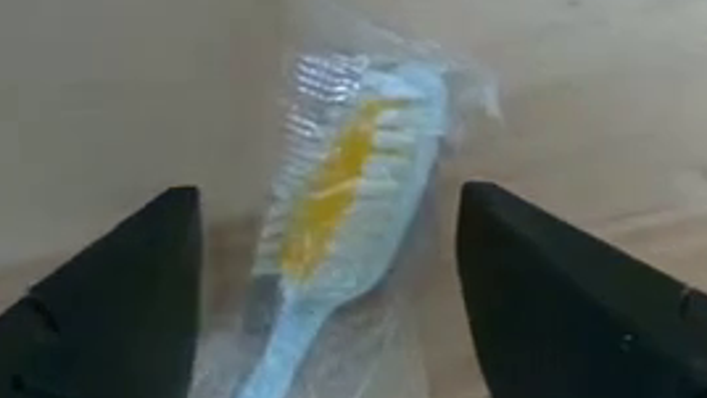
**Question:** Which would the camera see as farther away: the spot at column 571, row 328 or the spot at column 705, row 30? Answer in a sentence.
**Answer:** The farther one is the spot at column 705, row 30.

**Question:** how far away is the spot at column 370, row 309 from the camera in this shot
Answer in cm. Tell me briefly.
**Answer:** 11.9 centimeters, roughly.

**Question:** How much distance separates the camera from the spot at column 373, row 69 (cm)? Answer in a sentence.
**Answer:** I'd estimate 11.0 centimeters.

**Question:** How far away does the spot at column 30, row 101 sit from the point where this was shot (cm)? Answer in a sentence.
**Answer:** That's 10.6 centimeters.

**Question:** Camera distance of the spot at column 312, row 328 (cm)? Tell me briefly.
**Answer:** Roughly 11.8 centimeters from the viewpoint.

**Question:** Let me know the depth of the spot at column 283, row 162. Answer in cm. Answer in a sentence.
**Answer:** I'd estimate 11.2 centimeters.

